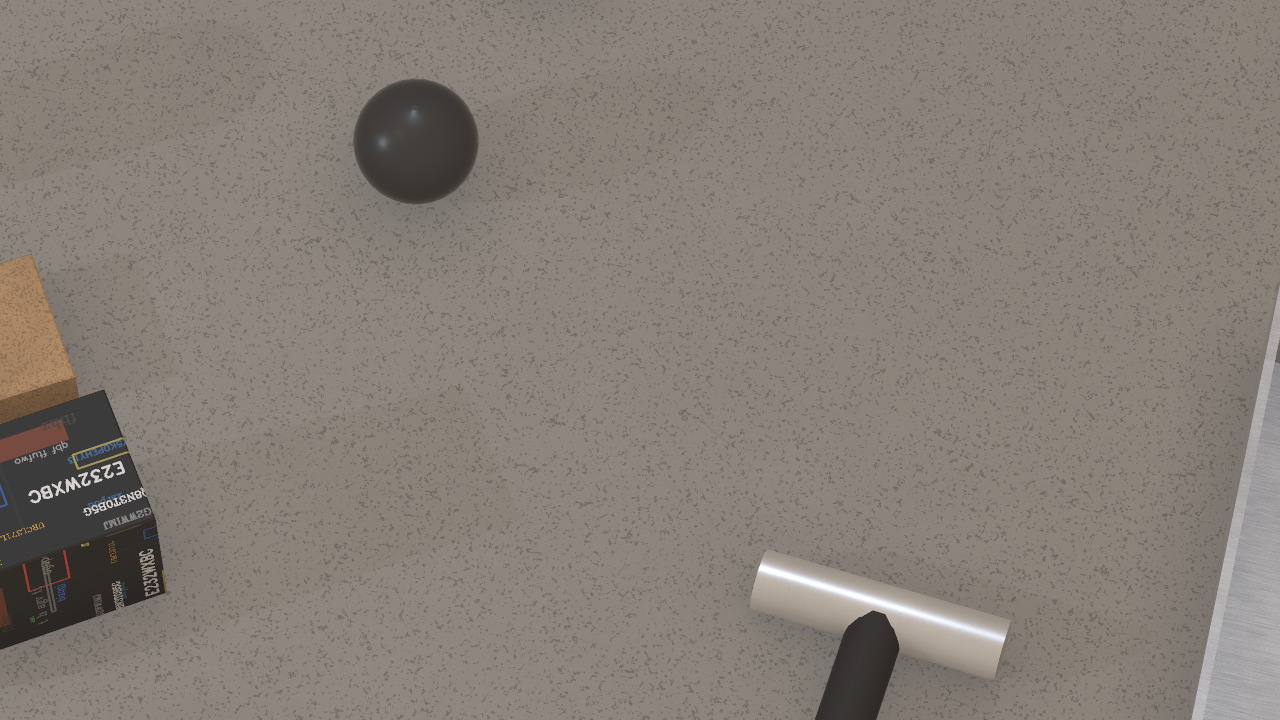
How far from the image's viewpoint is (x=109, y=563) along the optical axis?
206.3 cm

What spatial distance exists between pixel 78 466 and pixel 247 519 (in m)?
0.10

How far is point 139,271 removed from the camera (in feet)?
7.17

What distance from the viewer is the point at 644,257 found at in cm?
219.3

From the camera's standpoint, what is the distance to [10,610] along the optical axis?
6.772 ft

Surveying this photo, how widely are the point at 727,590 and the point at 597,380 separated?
0.391 ft

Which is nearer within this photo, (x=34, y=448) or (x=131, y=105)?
(x=34, y=448)

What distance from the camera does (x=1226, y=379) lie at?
2166 millimetres

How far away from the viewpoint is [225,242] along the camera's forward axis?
2194 mm

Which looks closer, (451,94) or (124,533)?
(124,533)

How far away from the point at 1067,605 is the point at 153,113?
48.0cm

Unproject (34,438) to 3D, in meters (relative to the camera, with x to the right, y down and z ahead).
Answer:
(-0.258, 0.033, 2.063)

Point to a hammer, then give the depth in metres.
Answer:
(875,629), 2.073 metres

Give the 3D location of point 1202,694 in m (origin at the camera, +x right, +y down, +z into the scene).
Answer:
(0.231, 0.138, 1.993)

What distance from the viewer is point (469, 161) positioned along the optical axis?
2.18 metres

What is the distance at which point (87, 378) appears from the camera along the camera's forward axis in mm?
2158

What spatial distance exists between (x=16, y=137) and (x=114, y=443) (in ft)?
0.72
